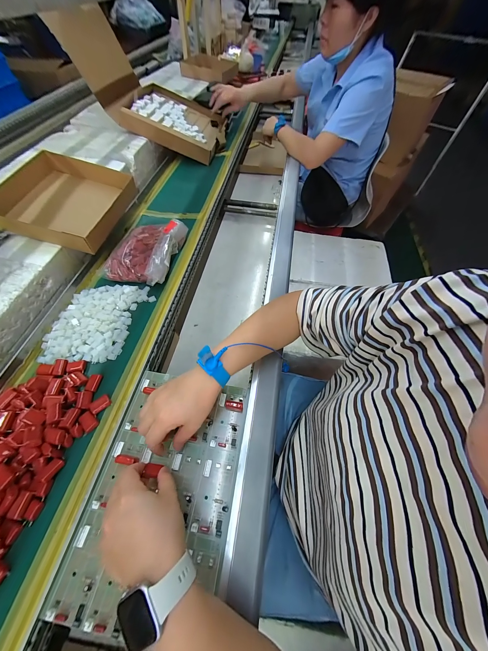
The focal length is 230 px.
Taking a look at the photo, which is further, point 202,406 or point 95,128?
point 95,128

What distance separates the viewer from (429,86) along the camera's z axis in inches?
46.10

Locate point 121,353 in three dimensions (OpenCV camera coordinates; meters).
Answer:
(-0.216, 0.049, 0.399)

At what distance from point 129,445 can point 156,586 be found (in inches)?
7.21

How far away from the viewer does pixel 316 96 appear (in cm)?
84.2

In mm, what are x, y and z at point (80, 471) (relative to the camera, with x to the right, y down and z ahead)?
(-223, 199, 308)

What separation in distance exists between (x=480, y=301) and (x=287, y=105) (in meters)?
1.620

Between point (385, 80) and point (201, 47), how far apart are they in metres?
1.402

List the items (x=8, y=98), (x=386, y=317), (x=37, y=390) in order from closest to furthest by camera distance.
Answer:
(x=386, y=317), (x=37, y=390), (x=8, y=98)

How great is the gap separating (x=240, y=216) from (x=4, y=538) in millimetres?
866

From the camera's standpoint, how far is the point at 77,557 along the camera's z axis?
0.272 metres

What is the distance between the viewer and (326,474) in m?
0.277

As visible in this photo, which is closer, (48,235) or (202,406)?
(202,406)

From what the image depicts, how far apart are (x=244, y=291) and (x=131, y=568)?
0.534m

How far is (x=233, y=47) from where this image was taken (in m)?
1.166

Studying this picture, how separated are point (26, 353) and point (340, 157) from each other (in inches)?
44.15

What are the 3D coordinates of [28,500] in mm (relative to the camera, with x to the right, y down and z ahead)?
(-269, 218, 282)

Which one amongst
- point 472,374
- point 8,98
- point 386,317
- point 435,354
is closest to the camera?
point 472,374

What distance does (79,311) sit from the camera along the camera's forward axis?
1.424ft

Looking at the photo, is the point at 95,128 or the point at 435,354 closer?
the point at 435,354

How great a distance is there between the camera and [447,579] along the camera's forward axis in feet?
0.504

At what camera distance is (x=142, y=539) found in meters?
0.210

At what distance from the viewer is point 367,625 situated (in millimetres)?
186
